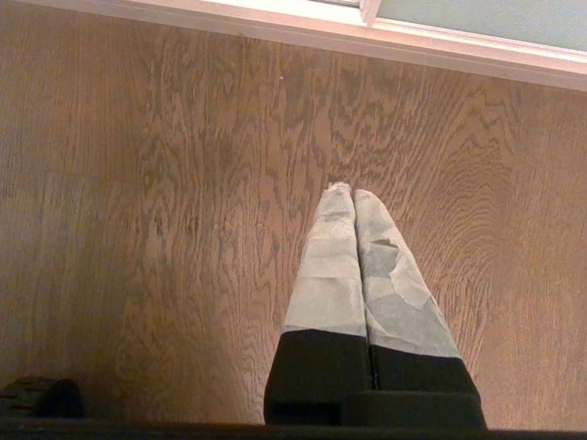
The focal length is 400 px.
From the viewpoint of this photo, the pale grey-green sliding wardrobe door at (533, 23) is 40.1 centimetres away.
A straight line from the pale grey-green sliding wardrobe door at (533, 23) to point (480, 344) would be 41.8 centimetres long.
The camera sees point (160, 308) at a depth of 56.1 centimetres.
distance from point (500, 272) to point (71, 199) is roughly 60.8 centimetres
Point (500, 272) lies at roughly 55.2 centimetres from the camera.
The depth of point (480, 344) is 56.0 centimetres.
